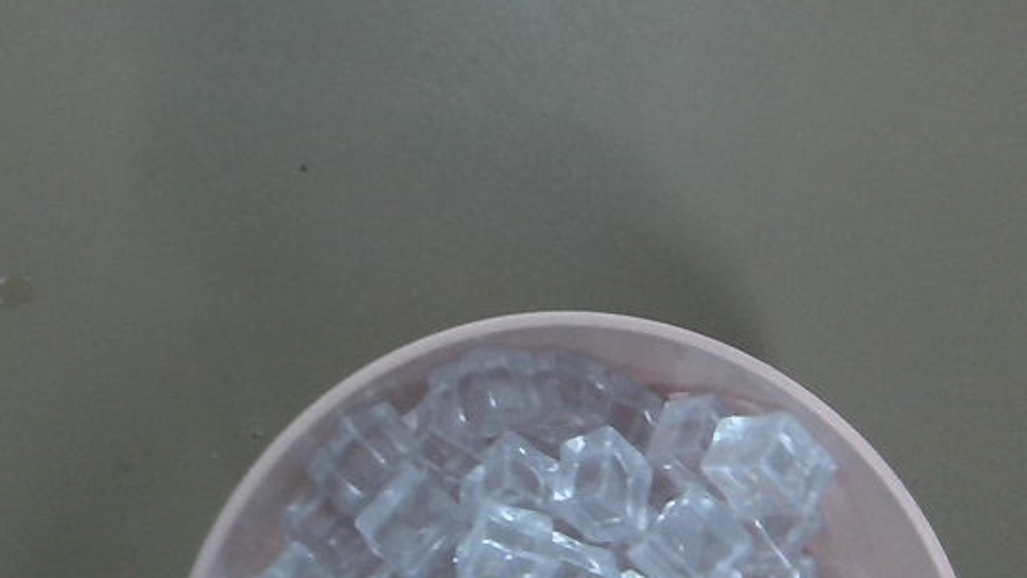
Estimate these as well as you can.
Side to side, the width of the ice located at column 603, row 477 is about 1.1 inches.
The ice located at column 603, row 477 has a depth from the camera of 10.1 inches.
